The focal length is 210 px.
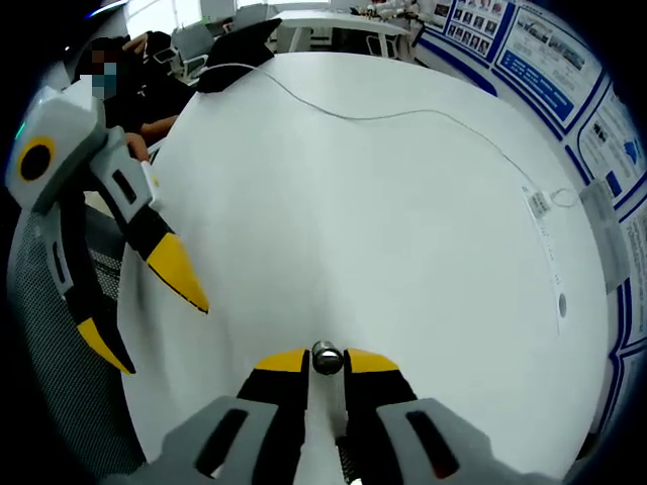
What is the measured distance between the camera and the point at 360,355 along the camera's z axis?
0.095 m

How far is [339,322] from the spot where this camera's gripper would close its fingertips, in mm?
31

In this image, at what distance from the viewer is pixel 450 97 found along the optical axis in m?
0.337

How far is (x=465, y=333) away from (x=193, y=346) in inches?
9.40

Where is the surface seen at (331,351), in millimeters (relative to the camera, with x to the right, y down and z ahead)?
(2, 53, 102)

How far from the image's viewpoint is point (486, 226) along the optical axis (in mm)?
202

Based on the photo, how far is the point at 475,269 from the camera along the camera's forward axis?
18.1 cm

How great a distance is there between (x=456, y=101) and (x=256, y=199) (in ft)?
1.599

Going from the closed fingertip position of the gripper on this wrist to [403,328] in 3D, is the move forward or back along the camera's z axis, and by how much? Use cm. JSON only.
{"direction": "forward", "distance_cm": 3.1}

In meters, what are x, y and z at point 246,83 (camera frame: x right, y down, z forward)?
(-0.156, -0.318, 0.294)

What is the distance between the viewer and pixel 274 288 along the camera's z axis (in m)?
0.162

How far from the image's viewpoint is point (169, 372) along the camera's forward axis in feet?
0.409

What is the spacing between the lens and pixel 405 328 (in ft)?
0.514

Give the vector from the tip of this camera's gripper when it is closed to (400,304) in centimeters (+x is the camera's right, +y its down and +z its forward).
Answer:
(5.6, -1.7, 3.9)

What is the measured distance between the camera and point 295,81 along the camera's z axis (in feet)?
0.968

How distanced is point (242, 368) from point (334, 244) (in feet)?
0.417

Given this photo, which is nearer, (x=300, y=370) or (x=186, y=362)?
(x=300, y=370)

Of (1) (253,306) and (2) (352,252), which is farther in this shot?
(2) (352,252)

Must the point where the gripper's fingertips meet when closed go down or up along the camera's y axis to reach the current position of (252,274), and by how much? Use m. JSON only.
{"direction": "up", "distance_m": 0.042}

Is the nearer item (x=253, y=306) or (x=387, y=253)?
(x=253, y=306)

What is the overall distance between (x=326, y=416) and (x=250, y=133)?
0.309 metres

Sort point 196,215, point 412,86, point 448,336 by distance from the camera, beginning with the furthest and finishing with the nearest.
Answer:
point 412,86 > point 196,215 > point 448,336

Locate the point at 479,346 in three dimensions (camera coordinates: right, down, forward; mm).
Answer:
(147, 93, 151)

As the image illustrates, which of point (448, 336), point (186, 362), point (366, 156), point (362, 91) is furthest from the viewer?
point (362, 91)

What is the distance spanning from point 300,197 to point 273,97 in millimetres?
214

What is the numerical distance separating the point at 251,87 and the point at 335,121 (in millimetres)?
198

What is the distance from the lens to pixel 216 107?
25.8cm
